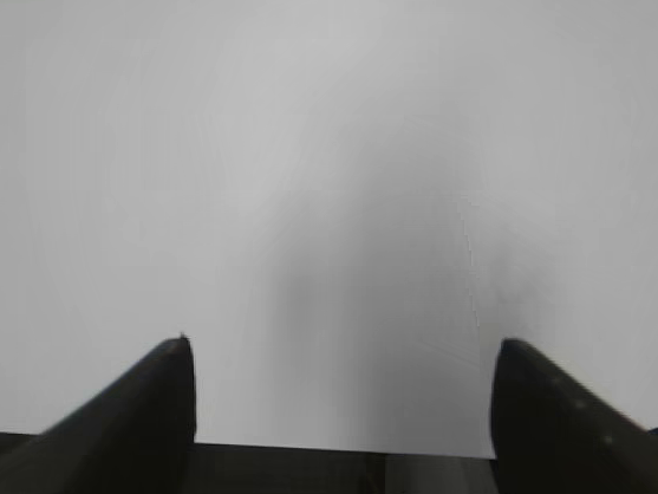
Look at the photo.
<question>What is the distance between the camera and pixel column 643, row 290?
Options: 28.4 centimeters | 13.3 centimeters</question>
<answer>28.4 centimeters</answer>
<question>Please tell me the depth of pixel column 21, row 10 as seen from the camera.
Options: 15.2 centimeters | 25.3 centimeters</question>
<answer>25.3 centimeters</answer>
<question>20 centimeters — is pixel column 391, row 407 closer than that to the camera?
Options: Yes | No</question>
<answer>No</answer>
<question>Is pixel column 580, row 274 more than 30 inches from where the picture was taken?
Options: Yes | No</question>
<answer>No</answer>
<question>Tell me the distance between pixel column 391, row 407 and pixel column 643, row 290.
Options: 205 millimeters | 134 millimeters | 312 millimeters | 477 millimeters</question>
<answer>134 millimeters</answer>
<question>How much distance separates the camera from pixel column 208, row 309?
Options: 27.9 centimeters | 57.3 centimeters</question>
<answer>27.9 centimeters</answer>
